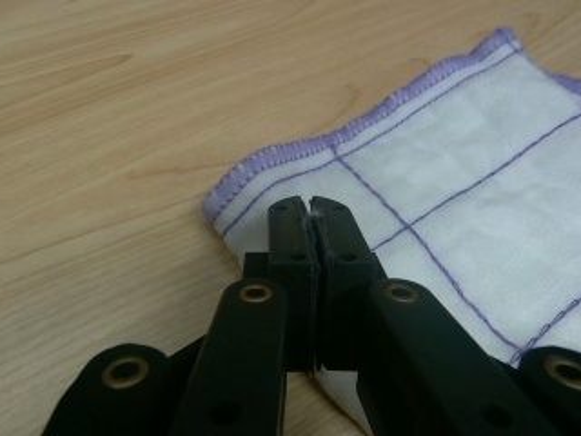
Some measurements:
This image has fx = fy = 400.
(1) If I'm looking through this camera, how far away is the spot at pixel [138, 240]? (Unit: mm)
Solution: 118 millimeters.
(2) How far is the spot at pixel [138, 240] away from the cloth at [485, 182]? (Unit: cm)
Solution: 12.2 centimeters.
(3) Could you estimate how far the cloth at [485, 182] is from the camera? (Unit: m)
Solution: 0.147 meters.
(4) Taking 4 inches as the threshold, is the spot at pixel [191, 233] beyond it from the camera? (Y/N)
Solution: Y.
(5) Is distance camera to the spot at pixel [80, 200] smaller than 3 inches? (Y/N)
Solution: N.
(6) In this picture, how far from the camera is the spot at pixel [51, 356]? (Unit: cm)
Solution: 9.8 centimeters.
